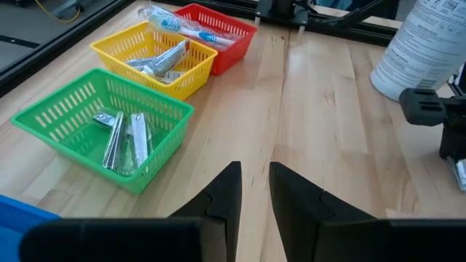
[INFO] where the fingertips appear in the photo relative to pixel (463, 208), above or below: above
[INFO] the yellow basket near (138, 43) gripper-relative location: 17.4 centimetres left, 6.3 centimetres up, 32.6 centimetres forward
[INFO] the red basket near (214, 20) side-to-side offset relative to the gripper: 5.2 centimetres left
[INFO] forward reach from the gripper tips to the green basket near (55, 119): 16.3 centimetres
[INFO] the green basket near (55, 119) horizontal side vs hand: left
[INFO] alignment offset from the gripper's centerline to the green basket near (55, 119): 21.9 centimetres left, 2.2 centimetres down
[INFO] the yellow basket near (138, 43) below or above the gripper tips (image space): above
